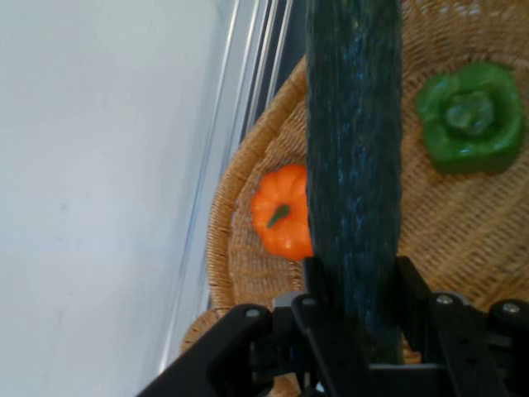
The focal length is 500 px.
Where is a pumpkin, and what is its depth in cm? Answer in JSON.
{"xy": [282, 222], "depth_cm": 42.6}
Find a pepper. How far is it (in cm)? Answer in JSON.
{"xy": [469, 117], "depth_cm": 33.4}
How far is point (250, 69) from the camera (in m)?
0.571
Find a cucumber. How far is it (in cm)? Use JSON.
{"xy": [353, 158], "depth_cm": 15.2}
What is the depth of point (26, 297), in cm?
47.5
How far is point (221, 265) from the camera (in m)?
0.448
